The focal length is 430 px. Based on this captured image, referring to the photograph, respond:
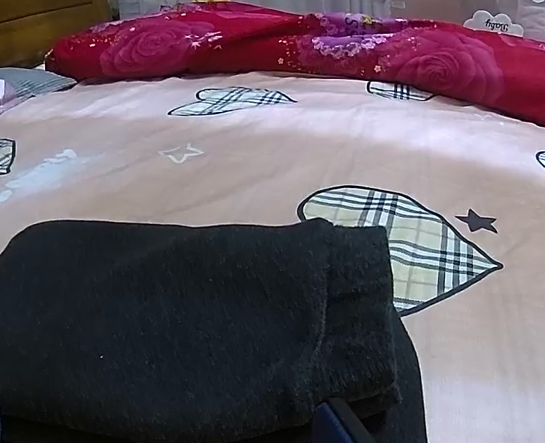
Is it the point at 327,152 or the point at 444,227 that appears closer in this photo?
the point at 444,227

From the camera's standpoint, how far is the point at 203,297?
0.614 feet

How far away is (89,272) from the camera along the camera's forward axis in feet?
0.662

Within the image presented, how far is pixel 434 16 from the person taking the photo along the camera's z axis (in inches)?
56.11

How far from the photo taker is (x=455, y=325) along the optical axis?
0.880 feet

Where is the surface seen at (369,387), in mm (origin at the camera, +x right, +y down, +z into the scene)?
(35, 54, 138)

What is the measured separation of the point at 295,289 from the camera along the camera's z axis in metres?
0.187

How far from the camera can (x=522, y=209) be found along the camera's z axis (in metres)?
0.420

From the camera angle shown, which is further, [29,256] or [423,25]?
[423,25]

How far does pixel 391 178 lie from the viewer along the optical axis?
46.0 centimetres

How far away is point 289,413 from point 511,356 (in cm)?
18.5

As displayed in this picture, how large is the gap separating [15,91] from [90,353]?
0.873 meters

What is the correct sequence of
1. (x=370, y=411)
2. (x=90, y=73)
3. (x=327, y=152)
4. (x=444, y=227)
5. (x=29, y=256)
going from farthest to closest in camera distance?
(x=90, y=73)
(x=327, y=152)
(x=444, y=227)
(x=29, y=256)
(x=370, y=411)

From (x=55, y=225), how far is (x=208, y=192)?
0.199 metres

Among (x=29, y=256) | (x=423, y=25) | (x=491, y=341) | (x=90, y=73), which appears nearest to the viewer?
(x=29, y=256)

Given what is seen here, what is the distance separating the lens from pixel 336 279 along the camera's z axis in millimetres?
187

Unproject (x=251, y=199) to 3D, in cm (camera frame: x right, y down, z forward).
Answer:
(-2.0, -2.0, 41.0)

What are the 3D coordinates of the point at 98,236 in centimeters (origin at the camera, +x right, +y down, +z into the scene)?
(-9.5, 0.7, 22.4)

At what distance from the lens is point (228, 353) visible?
16.7 centimetres

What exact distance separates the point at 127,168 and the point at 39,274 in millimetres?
294

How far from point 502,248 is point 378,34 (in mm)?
616

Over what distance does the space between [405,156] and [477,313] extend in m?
0.271

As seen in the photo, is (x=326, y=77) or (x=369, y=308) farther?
(x=326, y=77)
